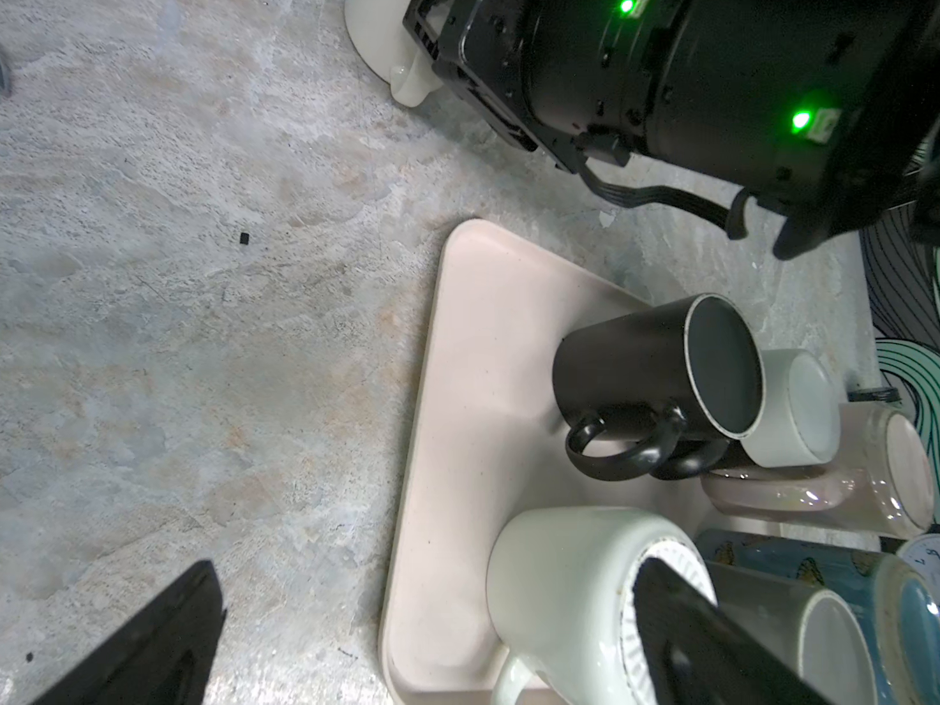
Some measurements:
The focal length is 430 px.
Where is the beige tray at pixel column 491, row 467 left-right relative to the gripper fingers, and how far? (in metres) Return JSON. Count right as positive.
=> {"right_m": 0.044}
Project the fingertip-to-black mug vector onto the approach axis: how long is it? (in metres) Return JSON.
=> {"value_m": 0.142}
Horizontally speaking, is the black mug right of the tool tip? Return JSON.
=> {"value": true}
How much further along its pointing direction must the tool tip go to reach the level of the beige tray? (in metres) Return JSON.
=> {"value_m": 0.145}
